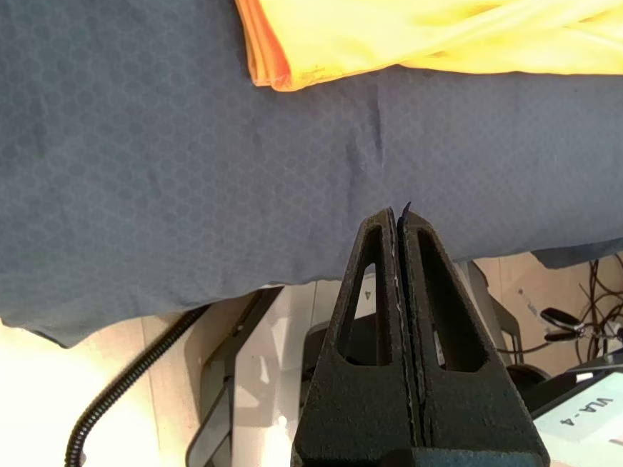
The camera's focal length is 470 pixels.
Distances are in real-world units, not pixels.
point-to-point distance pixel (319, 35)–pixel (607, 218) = 13 in.
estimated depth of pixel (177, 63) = 9 in.
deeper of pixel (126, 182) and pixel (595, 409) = Pixel (595, 409).
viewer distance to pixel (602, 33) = 13 in.
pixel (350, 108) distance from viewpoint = 10 in.
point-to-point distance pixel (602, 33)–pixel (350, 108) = 9 in.
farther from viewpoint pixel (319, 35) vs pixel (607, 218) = Pixel (607, 218).
